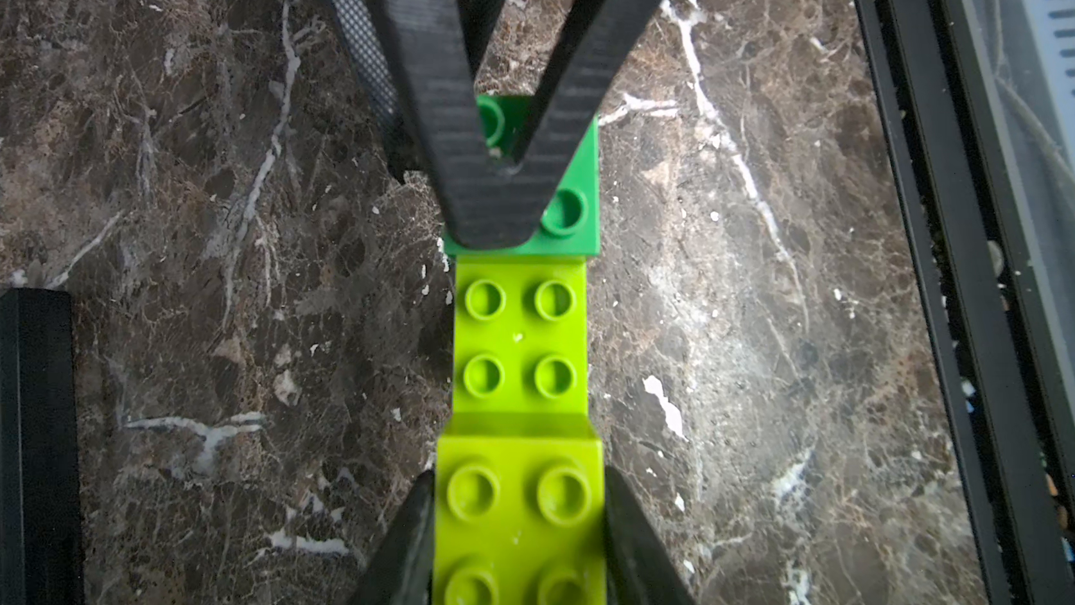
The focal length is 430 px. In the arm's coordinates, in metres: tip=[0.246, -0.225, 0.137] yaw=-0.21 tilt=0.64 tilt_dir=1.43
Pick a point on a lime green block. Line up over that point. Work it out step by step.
Lime green block: at (517, 582)
Where the gripper would land: (509, 486)
Offset right in the picture ≈ 0.003 m
Offset up in the picture ≈ -0.009 m
Picture right, in the arm's axes = (cos(yaw), sin(yaw)) = (cos(-0.21), sin(-0.21)) = (0.978, -0.208)
Picture up, in the arm's axes = (-sin(yaw), cos(yaw)) = (0.208, 0.978)
Move = offset right * picture right + offset up * picture up = 0.003 * (0.978, -0.208) + (-0.009) * (0.208, 0.978) = (0.001, -0.009) m
New position = tip + move = (0.246, -0.225) + (0.001, -0.009) = (0.247, -0.234) m
Length of the move = sqrt(0.001^2 + (-0.009)^2) = 0.009 m
Lined up before the move (within 0.02 m)? 0.009 < 0.02, so yes
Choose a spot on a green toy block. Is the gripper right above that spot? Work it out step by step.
Green toy block: at (522, 316)
Where the gripper would land: (509, 486)
Offset right in the picture ≈ 0.004 m
Offset up in the picture ≈ 0.035 m
Picture right, in the arm's axes = (cos(yaw), sin(yaw)) = (cos(-0.21), sin(-0.21)) = (0.978, -0.208)
Picture up, in the arm's axes = (-sin(yaw), cos(yaw)) = (0.208, 0.978)
Move = offset right * picture right + offset up * picture up = 0.004 * (0.978, -0.208) + 0.035 * (0.208, 0.978) = (0.011, 0.033) m
New position = tip + move = (0.246, -0.225) + (0.011, 0.033) = (0.257, -0.192) m
Length of the move = sqrt(0.011^2 + 0.033^2) = 0.035 m
Lined up (within 0.02 m)? 0.035 >= 0.02, so no
